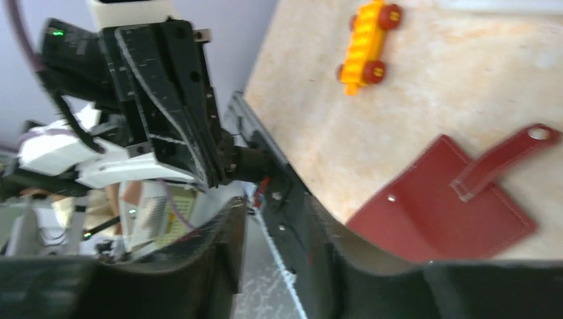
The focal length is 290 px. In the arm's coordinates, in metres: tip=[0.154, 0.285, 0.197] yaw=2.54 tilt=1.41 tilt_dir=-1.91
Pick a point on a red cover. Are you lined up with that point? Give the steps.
Red cover: pixel (440, 215)
Going straight down, the gripper lands at: (456, 230)
Gap right in the picture ≈ -0.010 m
Gap up in the picture ≈ 0.013 m
Picture right, in the arm's axes = (cos(yaw), sin(yaw)) = (cos(2.54), sin(2.54)) = (-0.824, 0.566)
Picture up, in the arm's axes = (-sin(yaw), cos(yaw)) = (-0.566, -0.824)
Move = gap right · picture right + gap up · picture up = -0.010 · (-0.824, 0.566) + 0.013 · (-0.566, -0.824) = (0.001, -0.016) m
Target = tip + move = (0.154, 0.285) + (0.001, -0.016) = (0.155, 0.269) m
Length of the move = √(0.001² + (-0.016)²) = 0.016 m
Lined up (within 0.02 m)? 0.016 < 0.02, so yes
